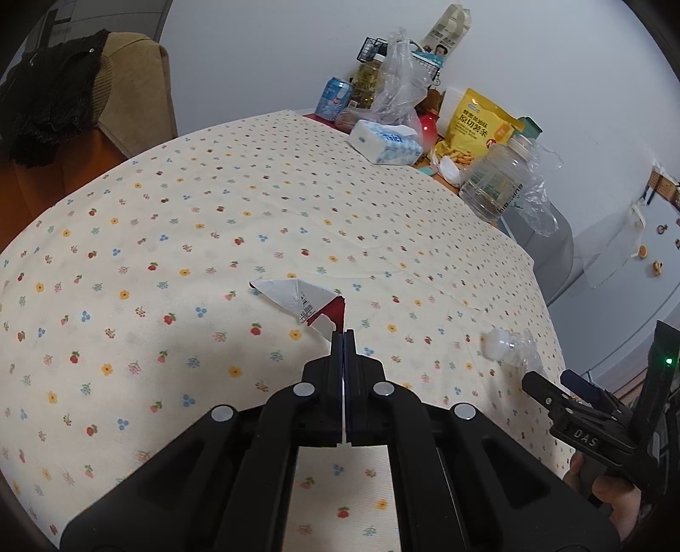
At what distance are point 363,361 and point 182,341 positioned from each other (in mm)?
105

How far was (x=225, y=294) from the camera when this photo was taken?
16.3 centimetres

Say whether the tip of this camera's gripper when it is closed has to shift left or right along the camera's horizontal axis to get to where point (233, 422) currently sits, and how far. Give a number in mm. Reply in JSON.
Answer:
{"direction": "left", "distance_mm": 30}

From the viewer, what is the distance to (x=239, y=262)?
186 mm

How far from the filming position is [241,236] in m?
0.20

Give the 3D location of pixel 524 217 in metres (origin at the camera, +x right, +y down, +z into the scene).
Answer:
(0.536, -0.160, 0.608)

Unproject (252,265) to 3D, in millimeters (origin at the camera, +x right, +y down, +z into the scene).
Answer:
(-66, -5, 189)

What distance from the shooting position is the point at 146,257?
151mm

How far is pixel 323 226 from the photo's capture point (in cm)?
25.7

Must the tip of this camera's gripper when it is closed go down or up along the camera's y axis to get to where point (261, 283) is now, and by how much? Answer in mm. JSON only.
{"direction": "up", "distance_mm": 28}

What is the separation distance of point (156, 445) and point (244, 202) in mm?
214

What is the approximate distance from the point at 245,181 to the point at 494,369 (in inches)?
13.01

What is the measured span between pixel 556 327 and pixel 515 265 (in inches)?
37.67

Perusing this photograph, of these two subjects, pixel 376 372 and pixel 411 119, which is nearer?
pixel 376 372

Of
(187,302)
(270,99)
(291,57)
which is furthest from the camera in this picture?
(270,99)

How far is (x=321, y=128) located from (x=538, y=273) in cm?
99.8

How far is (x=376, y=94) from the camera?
55.7cm

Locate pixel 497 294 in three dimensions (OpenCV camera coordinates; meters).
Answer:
(0.227, 0.031, 0.328)

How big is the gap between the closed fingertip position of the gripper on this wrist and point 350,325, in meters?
0.06

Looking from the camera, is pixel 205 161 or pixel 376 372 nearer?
pixel 376 372

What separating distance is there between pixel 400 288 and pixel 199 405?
0.634 ft

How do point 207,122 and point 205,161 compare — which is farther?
point 207,122

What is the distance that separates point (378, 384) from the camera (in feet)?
0.26

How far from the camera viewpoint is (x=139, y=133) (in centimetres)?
29.2

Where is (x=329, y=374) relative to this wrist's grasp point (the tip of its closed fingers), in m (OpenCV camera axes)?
(-0.003, 0.002, -0.042)

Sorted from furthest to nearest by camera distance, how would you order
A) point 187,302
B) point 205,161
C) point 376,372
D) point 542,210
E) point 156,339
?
point 542,210
point 205,161
point 187,302
point 156,339
point 376,372

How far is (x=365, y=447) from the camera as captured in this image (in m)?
0.13
